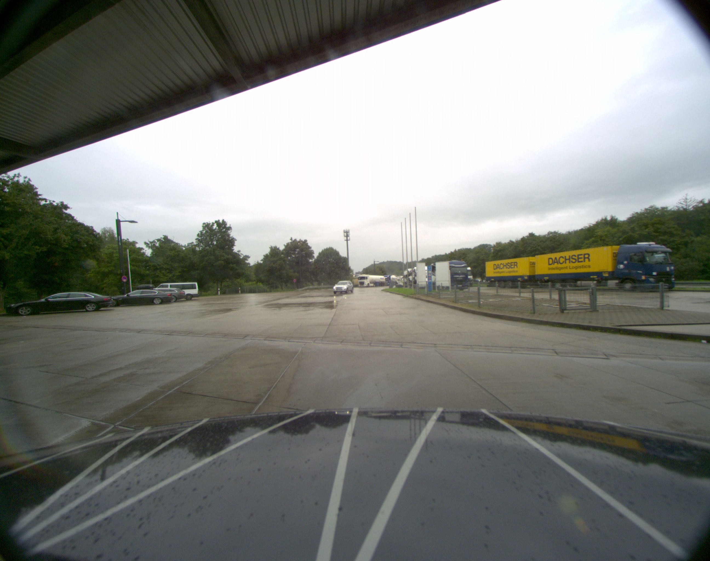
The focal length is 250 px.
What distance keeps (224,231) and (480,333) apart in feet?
155

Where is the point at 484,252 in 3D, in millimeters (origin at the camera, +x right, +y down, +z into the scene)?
(33000, -7764, 64131)

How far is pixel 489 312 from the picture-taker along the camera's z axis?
34.4ft

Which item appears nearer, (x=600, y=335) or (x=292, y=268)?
(x=600, y=335)

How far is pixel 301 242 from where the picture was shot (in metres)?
63.5

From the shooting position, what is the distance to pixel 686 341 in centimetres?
541

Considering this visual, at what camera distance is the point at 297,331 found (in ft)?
27.9

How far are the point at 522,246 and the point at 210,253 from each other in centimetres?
5906

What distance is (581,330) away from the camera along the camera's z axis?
688cm

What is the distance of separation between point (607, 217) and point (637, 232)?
7143mm

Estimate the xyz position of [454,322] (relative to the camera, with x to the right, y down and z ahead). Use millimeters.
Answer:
(3664, 1467, 9300)

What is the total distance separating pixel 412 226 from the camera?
31.6 meters

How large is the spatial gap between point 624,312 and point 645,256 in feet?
55.3

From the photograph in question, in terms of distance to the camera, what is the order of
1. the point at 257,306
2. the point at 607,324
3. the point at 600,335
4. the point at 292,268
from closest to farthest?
the point at 600,335 < the point at 607,324 < the point at 257,306 < the point at 292,268

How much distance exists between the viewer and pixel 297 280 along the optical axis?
54886 mm

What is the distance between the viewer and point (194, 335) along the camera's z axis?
829 cm

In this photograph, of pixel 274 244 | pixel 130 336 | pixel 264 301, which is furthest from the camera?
pixel 274 244

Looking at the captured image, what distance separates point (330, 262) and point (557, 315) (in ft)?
210

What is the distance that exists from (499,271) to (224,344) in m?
37.2

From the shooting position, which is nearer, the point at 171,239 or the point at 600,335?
the point at 600,335

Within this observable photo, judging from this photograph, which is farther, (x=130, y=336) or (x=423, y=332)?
(x=130, y=336)

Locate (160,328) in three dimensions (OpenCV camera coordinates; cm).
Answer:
(-785, 178, 996)

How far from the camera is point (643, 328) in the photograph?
6.44 meters
